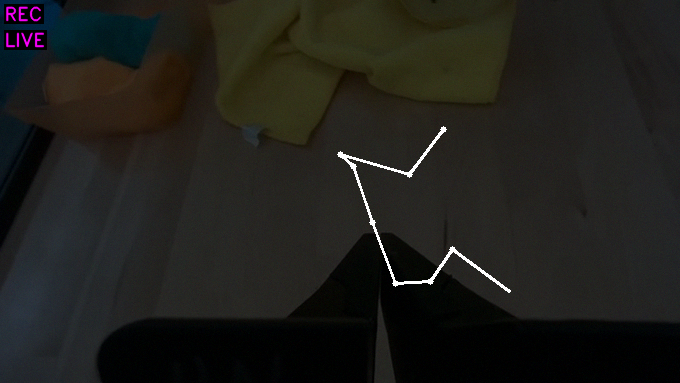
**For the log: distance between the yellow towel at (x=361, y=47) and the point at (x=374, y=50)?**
1.1 centimeters

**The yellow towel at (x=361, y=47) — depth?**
30.4 centimeters

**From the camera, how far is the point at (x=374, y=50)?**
30.1 centimeters

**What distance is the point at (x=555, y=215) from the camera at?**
22.9 centimeters

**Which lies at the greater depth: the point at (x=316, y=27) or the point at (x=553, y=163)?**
the point at (x=316, y=27)

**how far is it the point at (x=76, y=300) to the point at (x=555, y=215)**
41.3 centimeters

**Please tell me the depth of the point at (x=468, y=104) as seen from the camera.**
28.6 centimeters

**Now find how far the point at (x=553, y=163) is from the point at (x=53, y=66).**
53.2 centimeters

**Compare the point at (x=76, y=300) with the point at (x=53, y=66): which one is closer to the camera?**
the point at (x=76, y=300)

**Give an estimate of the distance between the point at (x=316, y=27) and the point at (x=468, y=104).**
16.5 centimeters

